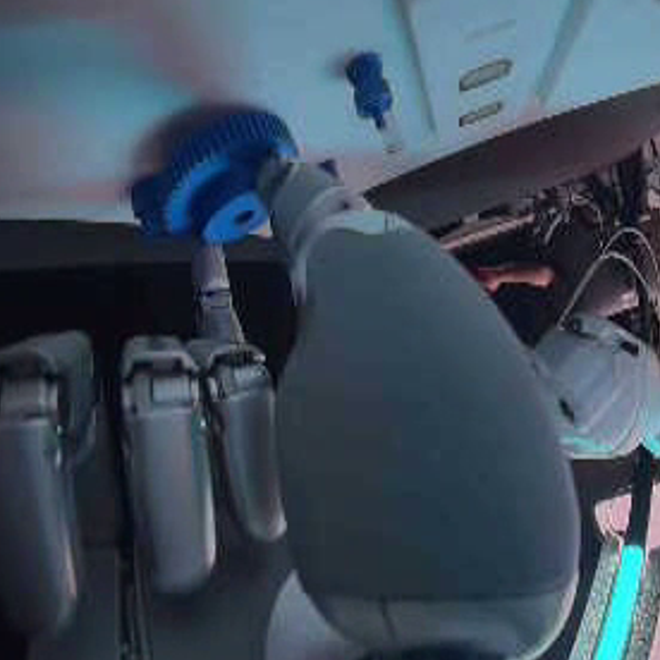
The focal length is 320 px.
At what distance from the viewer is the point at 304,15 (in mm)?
72

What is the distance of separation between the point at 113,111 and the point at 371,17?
83 mm

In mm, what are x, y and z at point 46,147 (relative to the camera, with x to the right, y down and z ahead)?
(-93, -48, 73)

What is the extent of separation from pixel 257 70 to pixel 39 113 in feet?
0.227

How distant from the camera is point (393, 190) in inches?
10.69

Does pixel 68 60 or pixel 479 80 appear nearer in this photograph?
pixel 68 60

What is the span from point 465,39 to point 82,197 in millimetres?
161

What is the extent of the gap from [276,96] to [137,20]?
0.058 meters

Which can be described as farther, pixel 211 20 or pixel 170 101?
pixel 170 101

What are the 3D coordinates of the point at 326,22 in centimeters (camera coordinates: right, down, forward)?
(0.1, -7.1, 7.6)

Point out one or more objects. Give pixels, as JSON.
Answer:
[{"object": "gear", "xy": [214, 178]}]

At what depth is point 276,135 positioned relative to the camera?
0.117 m

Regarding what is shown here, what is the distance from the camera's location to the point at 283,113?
0.116m

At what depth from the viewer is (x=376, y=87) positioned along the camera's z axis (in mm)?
97

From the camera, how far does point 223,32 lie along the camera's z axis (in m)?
0.068

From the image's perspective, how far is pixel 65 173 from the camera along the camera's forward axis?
9.1cm

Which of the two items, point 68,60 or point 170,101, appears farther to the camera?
point 170,101

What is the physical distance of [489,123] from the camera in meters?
0.157
